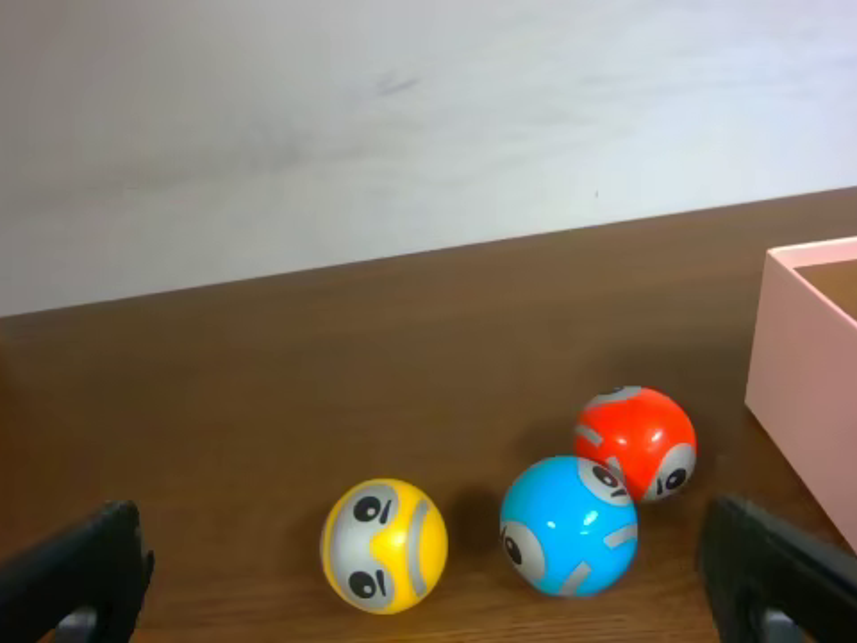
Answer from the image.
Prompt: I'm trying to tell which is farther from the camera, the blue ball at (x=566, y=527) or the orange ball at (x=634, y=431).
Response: orange ball

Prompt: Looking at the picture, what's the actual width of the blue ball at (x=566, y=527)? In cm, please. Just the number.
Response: 5.6

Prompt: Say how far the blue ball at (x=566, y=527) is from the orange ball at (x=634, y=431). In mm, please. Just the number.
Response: 66

